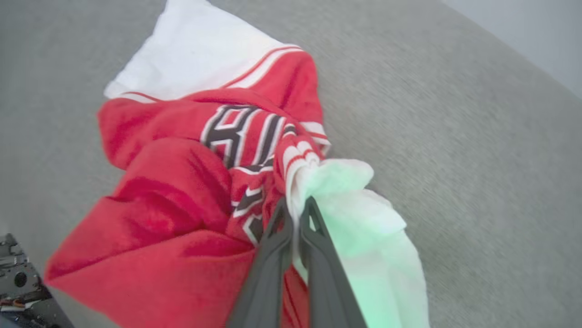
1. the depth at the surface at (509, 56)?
It's about 217 mm away.
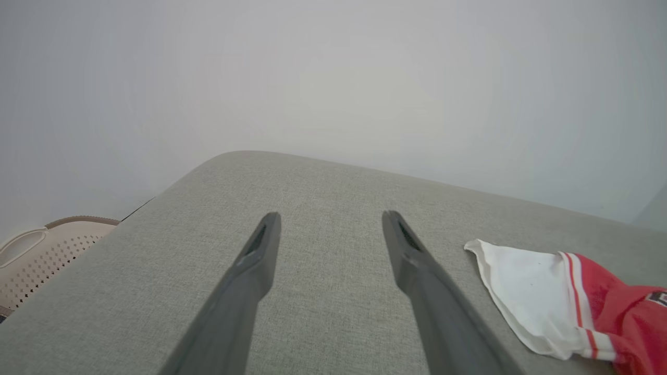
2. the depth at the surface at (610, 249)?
It's about 322 mm away.
